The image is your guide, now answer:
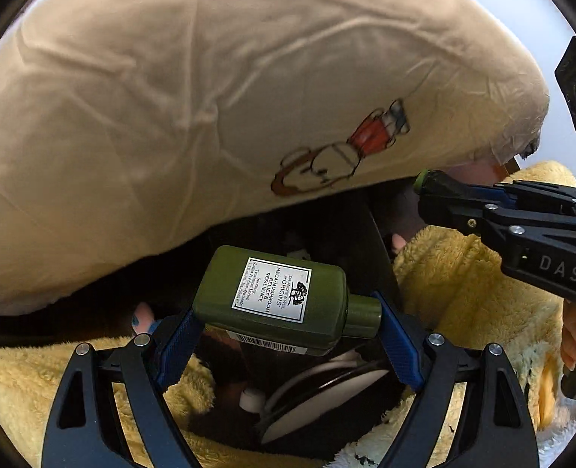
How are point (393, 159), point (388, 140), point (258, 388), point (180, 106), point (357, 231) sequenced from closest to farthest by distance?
point (180, 106) → point (388, 140) → point (393, 159) → point (357, 231) → point (258, 388)

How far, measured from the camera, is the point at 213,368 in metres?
0.36

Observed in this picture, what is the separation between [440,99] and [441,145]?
92mm

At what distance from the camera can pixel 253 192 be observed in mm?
174

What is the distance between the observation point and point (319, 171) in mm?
181

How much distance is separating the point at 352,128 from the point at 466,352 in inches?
5.65

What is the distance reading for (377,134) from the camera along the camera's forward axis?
6.09 inches

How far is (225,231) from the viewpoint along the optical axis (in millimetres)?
245

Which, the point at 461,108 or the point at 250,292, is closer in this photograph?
the point at 250,292

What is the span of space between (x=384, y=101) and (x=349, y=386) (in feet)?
1.04

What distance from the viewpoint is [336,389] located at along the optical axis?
25.2 centimetres

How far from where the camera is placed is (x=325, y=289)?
3.82 inches

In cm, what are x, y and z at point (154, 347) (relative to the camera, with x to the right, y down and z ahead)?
(-4.8, 4.1, 6.6)

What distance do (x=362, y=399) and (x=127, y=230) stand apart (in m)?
0.32

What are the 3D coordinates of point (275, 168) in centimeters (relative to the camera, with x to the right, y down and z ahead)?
(-0.9, -4.5, 15.4)

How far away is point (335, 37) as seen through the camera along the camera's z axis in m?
0.07

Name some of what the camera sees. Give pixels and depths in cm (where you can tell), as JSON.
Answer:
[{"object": "dark bin", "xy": [355, 233]}, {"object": "cream pillow", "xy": [176, 119], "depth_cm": 8.4}, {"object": "green lotion bottle", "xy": [278, 300], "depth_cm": 9.3}]

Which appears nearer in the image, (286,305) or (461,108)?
(286,305)
